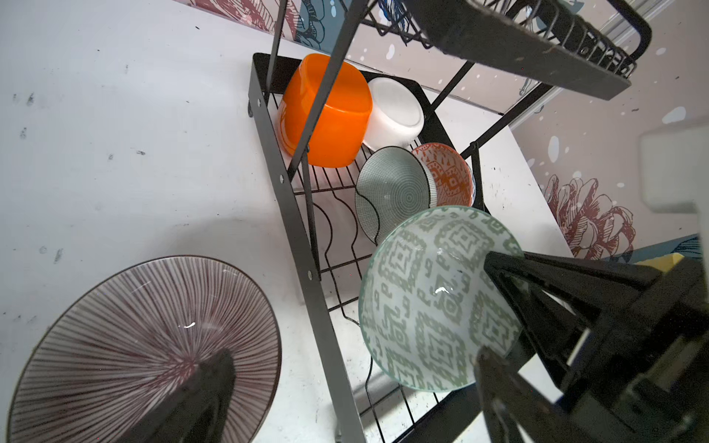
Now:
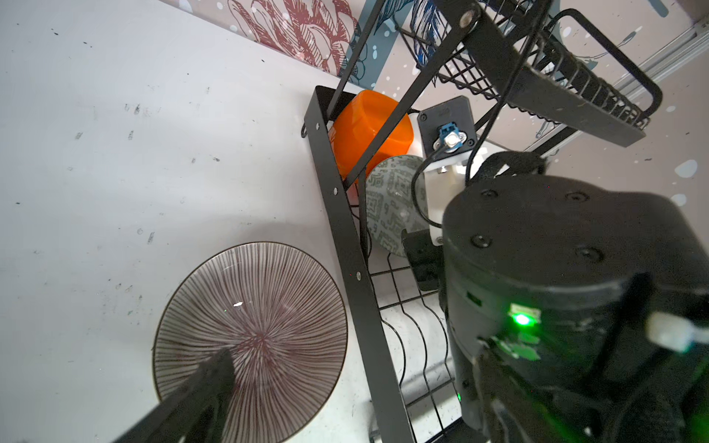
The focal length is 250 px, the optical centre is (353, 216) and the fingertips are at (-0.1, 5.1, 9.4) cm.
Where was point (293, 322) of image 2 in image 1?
[228, 340]
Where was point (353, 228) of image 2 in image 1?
[300, 220]
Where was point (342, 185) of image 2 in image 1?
[286, 171]
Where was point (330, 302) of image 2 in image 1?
[263, 318]
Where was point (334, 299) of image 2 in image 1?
[265, 315]
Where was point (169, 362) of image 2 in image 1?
[39, 426]
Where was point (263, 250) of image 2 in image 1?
[173, 267]
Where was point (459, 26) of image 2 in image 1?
out of view
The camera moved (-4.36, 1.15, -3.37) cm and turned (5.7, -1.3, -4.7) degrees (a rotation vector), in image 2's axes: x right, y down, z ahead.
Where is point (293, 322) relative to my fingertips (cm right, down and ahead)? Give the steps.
In image 1: (228, 340)
Lens distortion: small
With the camera's turn undone = (228, 340) rotated by (-5.7, 1.3, 4.7) degrees = (217, 360)
Parallax in x = 217 - 293 = -76 px
Pixels from centre = 217 - 353 = -136 px
Depth = (focal length × move right - pixels from centre × move ahead) / parallax = (250 × (-4.36) - (-136) × (-3.37)) / (-76) = (-1090 - 458.32) / (-76) = -1548.32 / (-76) = 20.4 cm
Right of the camera ≈ -4.9 cm
Down from the camera ≈ 8.1 cm
From the fingertips = (right, down, depth) - fingertips = (-4.9, 8.1, 20.4) - (-0.1, 5.1, 9.4) = (-4.8, 3.0, 11.0) cm
Between the fingers? no
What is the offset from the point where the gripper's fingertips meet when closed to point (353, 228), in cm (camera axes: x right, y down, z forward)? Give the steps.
In image 1: (300, 220)
Lens distortion: small
With the camera's turn undone = (300, 220) rotated by (-5.7, 1.3, 4.7) degrees = (304, 241)
Parallax in x = 304 - 353 = -49 px
Pixels from centre = 304 - 353 = -49 px
Depth = (focal length × move right - pixels from centre × move ahead) / parallax = (250 × (-4.36) - (-49) × (-3.37)) / (-49) = (-1090 - 165.13) / (-49) = -1255.13 / (-49) = 25.6 cm
Right of the camera = (x - centre x) × depth / focal length = (353 - 353) × 25.6 / 250 = 0.0 cm
Down from the camera = (y - centre y) × depth / focal length = (228 - 216) × 25.6 / 250 = 1.2 cm
From the fingertips = (right, down, depth) - fingertips = (0.0, 1.2, 25.6) - (-0.1, 5.1, 9.4) = (0.1, -3.9, 16.2) cm
Between the fingers? no
